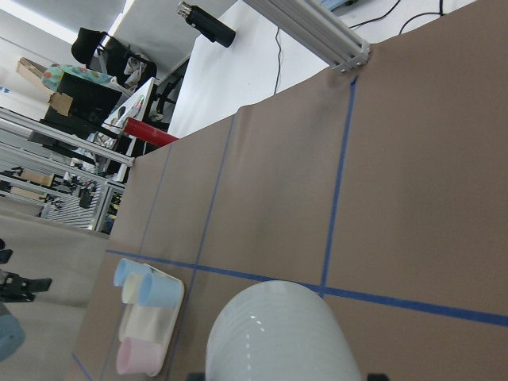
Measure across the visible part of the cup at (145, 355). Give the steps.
Physical span ≈ 10.1 cm
Opposite edges: (117, 355), (162, 355)
Apparent span = 162 − 117 = 45 px
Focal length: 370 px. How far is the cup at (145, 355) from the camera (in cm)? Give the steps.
Depth = focal length × physical span ÷ apparent span = 370 × 10.1 ÷ 45 = 83.0 cm
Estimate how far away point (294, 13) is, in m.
0.539
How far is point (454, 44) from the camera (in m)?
0.489
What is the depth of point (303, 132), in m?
0.692
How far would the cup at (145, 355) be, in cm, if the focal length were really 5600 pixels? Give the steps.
Depth = focal length × physical span ÷ apparent span = 5600 × 10.1 ÷ 45 = 1256.9 cm
